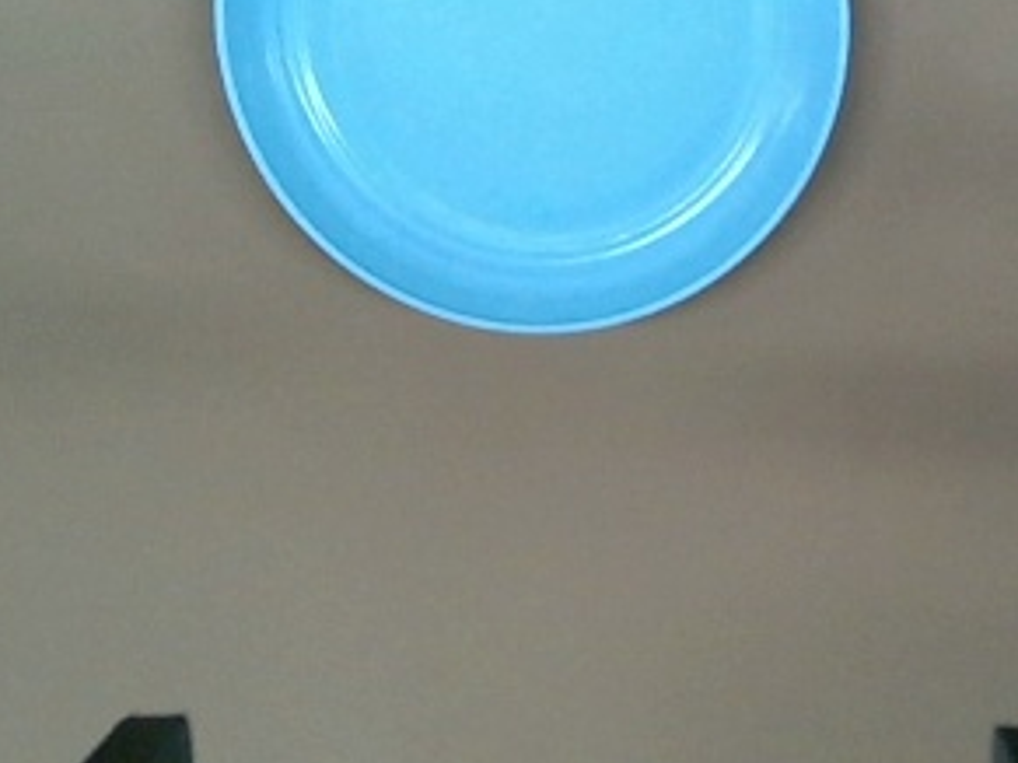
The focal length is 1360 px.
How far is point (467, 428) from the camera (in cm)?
48.9
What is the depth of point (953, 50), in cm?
45.3
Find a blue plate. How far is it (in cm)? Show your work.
Location: (533, 12)
Edge pixels: (215, 17), (851, 17)
Size in pixels = 851 - 215 = 636 px
True size ≈ 20.2 cm
Depth = focal length × true size / size in pixels = 1360 × 20.2 / 636 = 43.2 cm
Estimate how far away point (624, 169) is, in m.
0.455
